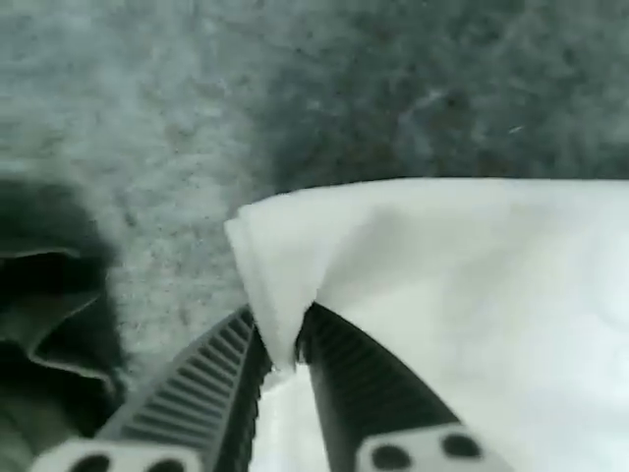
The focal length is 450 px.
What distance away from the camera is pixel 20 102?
127 millimetres

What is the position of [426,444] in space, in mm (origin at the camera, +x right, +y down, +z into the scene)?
(20, 35, 75)

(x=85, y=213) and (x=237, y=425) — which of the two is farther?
(x=85, y=213)

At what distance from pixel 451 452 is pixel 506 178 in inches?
3.85

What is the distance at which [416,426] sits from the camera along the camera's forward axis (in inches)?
3.25

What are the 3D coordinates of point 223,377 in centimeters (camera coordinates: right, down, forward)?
(-1.8, 3.1, 9.6)

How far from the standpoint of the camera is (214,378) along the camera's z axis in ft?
0.313

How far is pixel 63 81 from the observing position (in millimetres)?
124

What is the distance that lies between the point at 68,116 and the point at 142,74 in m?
0.026

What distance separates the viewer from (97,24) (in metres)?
0.119

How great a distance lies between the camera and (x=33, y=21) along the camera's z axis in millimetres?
118

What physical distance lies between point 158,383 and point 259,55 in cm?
8.8

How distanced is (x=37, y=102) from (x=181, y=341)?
0.305 ft

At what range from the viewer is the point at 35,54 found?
4.78 inches

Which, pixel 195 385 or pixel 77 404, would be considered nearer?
pixel 195 385

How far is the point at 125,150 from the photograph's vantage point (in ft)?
0.441

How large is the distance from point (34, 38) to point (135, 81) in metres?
0.027

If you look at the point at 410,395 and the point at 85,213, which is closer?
the point at 410,395

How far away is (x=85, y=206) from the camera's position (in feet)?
0.468

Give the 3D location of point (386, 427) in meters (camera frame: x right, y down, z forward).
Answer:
(0.015, 0.036, 0.083)
